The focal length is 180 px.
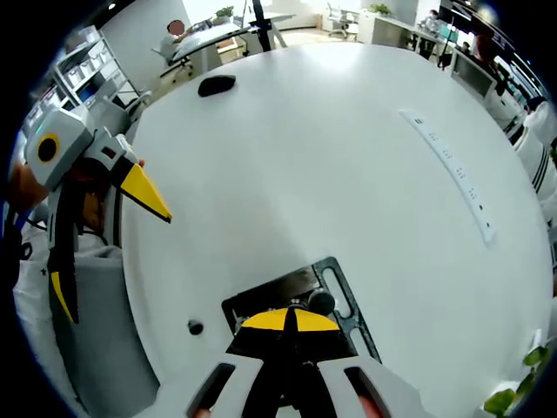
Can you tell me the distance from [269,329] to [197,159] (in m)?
0.274

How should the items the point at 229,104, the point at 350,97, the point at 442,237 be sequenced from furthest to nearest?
the point at 229,104, the point at 350,97, the point at 442,237

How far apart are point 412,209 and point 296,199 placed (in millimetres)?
155

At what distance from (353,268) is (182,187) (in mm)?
262

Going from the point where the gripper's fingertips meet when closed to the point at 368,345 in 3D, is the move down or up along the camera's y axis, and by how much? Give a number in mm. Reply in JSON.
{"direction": "down", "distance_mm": 71}

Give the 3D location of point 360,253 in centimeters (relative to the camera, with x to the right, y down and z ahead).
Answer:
(8.2, 3.4, 19.4)

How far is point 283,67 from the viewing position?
1.125ft

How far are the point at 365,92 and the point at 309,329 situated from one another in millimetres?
408

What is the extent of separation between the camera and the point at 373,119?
25.7cm

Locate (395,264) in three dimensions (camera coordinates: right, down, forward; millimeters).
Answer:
(125, 47, 185)

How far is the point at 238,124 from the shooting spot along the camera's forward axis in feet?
0.909

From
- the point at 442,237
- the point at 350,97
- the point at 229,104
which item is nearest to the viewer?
the point at 442,237

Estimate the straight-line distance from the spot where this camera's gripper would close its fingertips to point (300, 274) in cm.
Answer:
3.3

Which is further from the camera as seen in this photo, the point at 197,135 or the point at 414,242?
the point at 197,135

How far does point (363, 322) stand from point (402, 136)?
11.29 inches

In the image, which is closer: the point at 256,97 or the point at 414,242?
the point at 414,242

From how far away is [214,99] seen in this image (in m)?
0.319

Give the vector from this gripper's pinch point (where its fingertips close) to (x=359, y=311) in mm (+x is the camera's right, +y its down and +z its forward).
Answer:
(72, 31, 45)

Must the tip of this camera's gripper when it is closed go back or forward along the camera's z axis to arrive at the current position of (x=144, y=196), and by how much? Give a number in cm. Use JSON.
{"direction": "back", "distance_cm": 3.2}

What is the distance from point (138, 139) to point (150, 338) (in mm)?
447

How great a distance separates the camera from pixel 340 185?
22.2cm

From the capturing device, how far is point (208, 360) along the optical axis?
167mm

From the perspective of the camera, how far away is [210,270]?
204 mm

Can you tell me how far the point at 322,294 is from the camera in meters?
0.125

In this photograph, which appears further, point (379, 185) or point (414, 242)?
point (379, 185)

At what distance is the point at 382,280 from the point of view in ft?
0.595

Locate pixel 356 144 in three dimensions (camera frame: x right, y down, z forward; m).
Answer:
(0.101, -0.115, 0.241)
